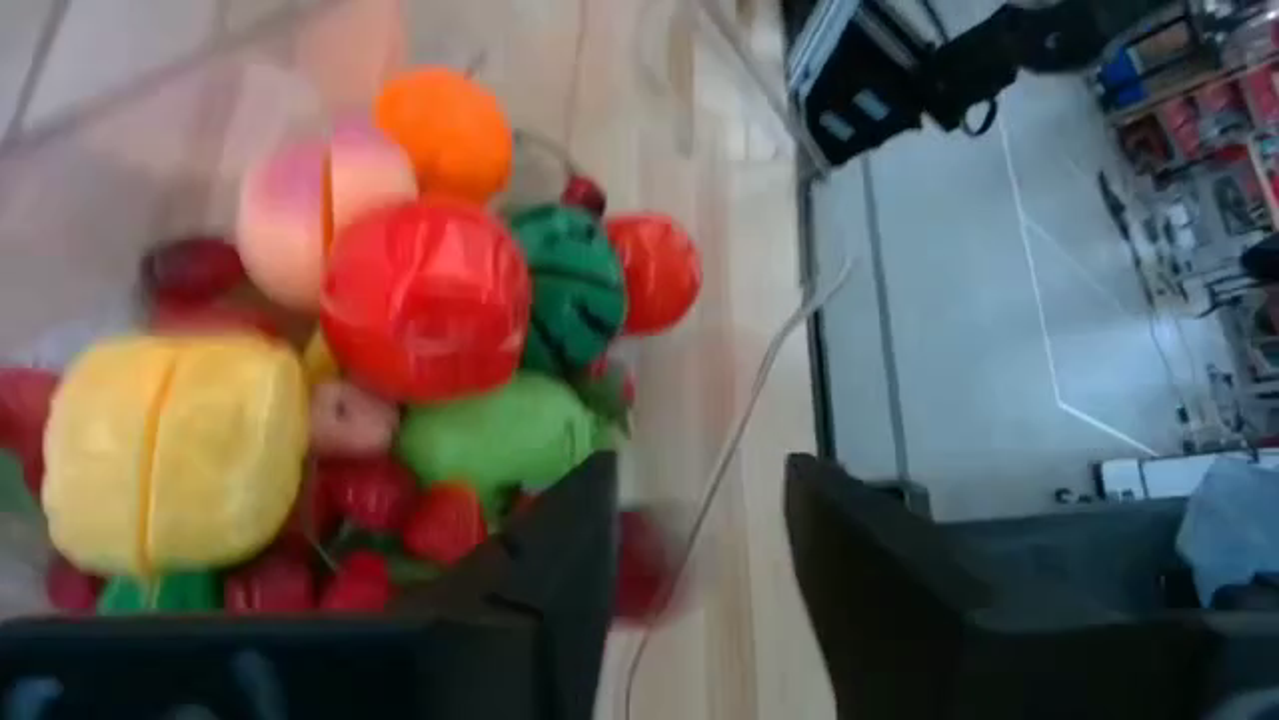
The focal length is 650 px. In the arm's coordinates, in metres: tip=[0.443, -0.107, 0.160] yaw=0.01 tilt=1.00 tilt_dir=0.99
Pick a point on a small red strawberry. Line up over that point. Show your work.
Small red strawberry: at (446, 529)
Going straight down, the gripper lands at: (447, 548)
Gap right in the image ≈ -0.002 m
Gap up in the image ≈ 0.005 m
Image right, in the arm's axes = (cos(yaw), sin(yaw)) = (cos(0.01), sin(0.01)) = (1.000, 0.010)
Image up, in the arm's axes = (-sin(yaw), cos(yaw)) = (-0.010, 1.000)
Move = gap right × image right + gap up × image up = -0.002 × (1.000, 0.010) + 0.005 × (-0.010, 1.000) = (-0.002, 0.005) m
Target = tip + move = (0.443, -0.107) + (-0.002, 0.005) = (0.441, -0.102) m
Distance to move = √((-0.002)² + 0.005²) = 0.005 m
Lined up already (within 0.02 m)? 0.005 < 0.02, so yes
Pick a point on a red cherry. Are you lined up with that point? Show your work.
Red cherry: at (192, 269)
Going straight down, the gripper lands at: (447, 548)
Gap right in the image ≈ -0.075 m
Gap up in the image ≈ 0.072 m
Image right, in the arm's axes = (cos(yaw), sin(yaw)) = (cos(0.01), sin(0.01)) = (1.000, 0.010)
Image up, in the arm's axes = (-sin(yaw), cos(yaw)) = (-0.010, 1.000)
Move = gap right × image right + gap up × image up = -0.075 × (1.000, 0.010) + 0.072 × (-0.010, 1.000) = (-0.076, 0.071) m
Target = tip + move = (0.443, -0.107) + (-0.076, 0.071) = (0.367, -0.036) m
Distance to move = √((-0.076)² + 0.071²) = 0.104 m
Lined up (within 0.02 m)? 0.104 ≥ 0.02, so no
